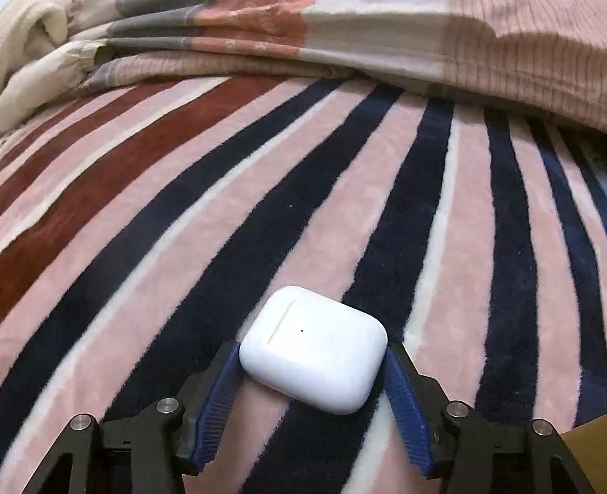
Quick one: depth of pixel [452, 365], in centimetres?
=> 11.2
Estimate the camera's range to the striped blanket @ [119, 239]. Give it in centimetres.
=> 16.0
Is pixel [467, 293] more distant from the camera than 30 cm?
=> No
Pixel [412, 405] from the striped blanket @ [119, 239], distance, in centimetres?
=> 17.2
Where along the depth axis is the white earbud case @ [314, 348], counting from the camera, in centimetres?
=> 10.4
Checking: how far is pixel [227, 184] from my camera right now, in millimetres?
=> 192
